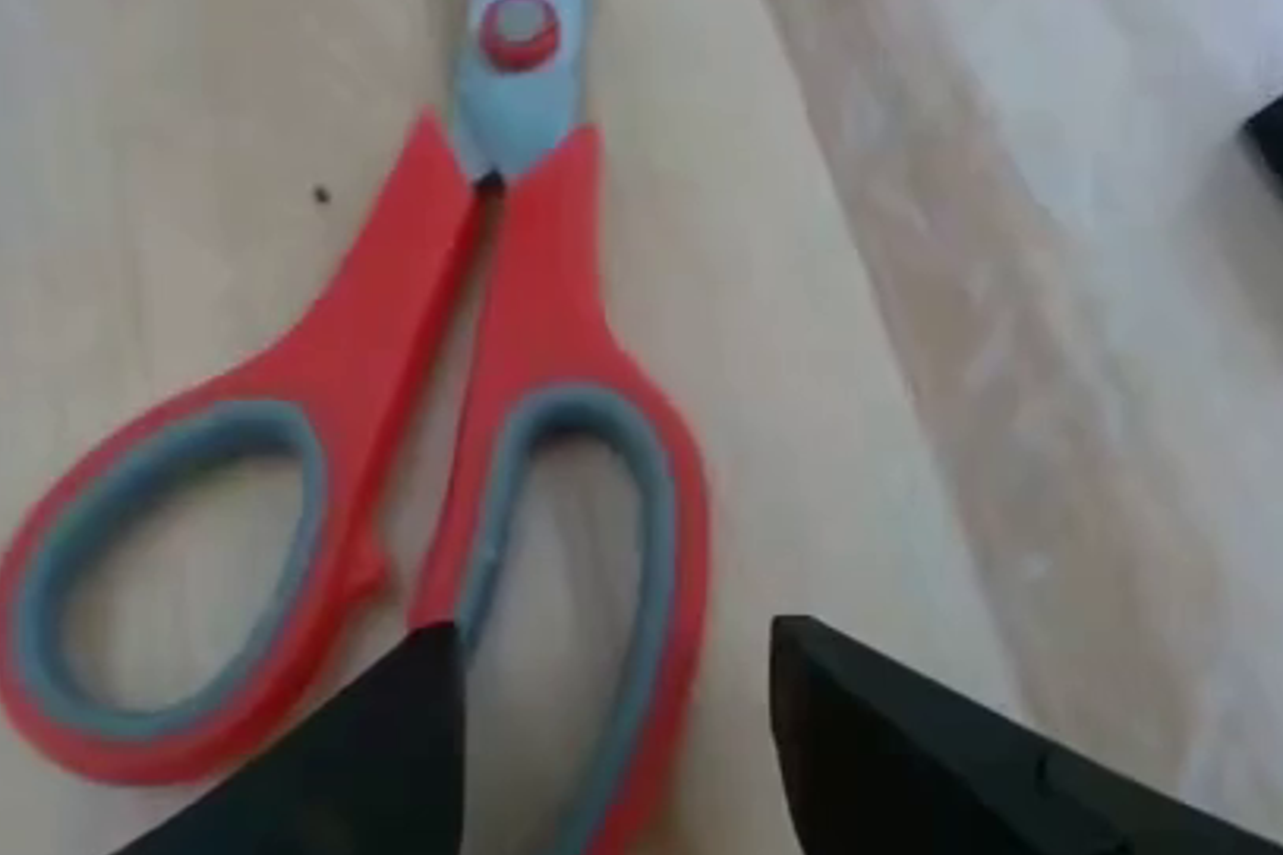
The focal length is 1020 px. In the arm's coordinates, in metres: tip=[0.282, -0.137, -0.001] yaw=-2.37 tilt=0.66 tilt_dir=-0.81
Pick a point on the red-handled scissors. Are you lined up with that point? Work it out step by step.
Red-handled scissors: at (345, 389)
Where the gripper would land if lowered vertically: (600, 662)
Gap right in the image ≈ -0.030 m
Gap up in the image ≈ 0.032 m
Image right, in the arm's axes = (cos(yaw), sin(yaw)) = (cos(-2.37), sin(-2.37)) = (-0.717, -0.697)
Image up, in the arm's axes = (-sin(yaw), cos(yaw)) = (0.697, -0.717)
Move = gap right × image right + gap up × image up = -0.030 × (-0.717, -0.697) + 0.032 × (0.697, -0.717) = (0.044, -0.002) m
New position = tip + move = (0.282, -0.137) + (0.044, -0.002) = (0.326, -0.139) m
Distance to move = √(0.044² + (-0.002)²) = 0.044 m
Lined up (within 0.02 m)? 0.044 ≥ 0.02, so no
